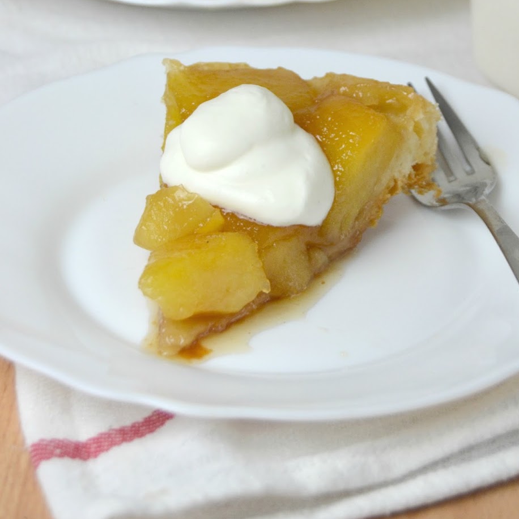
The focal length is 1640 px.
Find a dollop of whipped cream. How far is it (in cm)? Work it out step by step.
Position in the image: (251, 160)
Endpoints: (177, 127), (333, 196)
Size in pixels = sqrt((333 - 177)**2 + (196 - 127)**2) = 171 px
True size ~ 6.4 cm
Distance = focal length * true size / size in pixels = 1640 * 6.4 / 171 = 61.4 cm
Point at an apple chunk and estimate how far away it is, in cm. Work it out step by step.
Position in the image: (205, 275)
Endpoints: (140, 287), (261, 266)
Size in pixels = sqrt((261 - 140)**2 + (287 - 266)**2) = 123 px
True size ~ 4.4 cm
Distance = focal length * true size / size in pixels = 1640 * 4.4 / 123 = 58.7 cm
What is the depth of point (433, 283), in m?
0.619
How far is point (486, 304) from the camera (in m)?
0.598
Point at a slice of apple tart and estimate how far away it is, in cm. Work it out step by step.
Position in the image: (267, 186)
Endpoints: (143, 292), (401, 85)
Size in pixels = sqrt((401 - 143)**2 + (292 - 85)**2) = 331 px
True size ~ 12.4 cm
Distance = focal length * true size / size in pixels = 1640 * 12.4 / 331 = 61.4 cm
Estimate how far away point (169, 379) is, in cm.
55.2
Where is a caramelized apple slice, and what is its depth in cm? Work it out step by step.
Position in the image: (352, 157)
Endpoints: (347, 235), (348, 98)
Size in pixels = sqrt((348 - 347)**2 + (235 - 98)**2) = 137 px
True size ~ 5.4 cm
Distance = focal length * true size / size in pixels = 1640 * 5.4 / 137 = 64.6 cm
